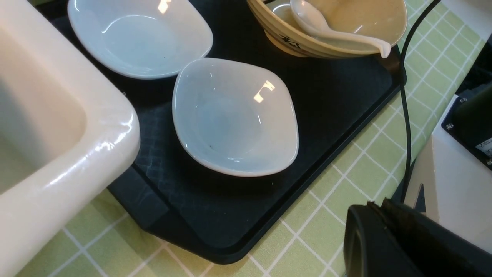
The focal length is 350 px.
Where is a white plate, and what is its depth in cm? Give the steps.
Pixel: (235, 114)
Edges: (172, 111), (296, 125)
Size in pixels = sqrt((296 - 172)^2 + (125 - 111)^2) = 125 px
Actual size ≈ 12.4 cm
Depth = focal length * actual size / size in pixels = 350 * 12.4 / 125 = 34.7 cm
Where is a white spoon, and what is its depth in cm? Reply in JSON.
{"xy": [308, 16], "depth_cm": 44.1}
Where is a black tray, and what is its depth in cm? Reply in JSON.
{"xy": [210, 211], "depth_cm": 30.8}
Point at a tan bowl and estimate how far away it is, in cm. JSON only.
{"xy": [373, 18], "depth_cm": 44.1}
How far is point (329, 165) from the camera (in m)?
0.381
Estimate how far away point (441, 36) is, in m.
0.592
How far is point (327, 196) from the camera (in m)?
0.360
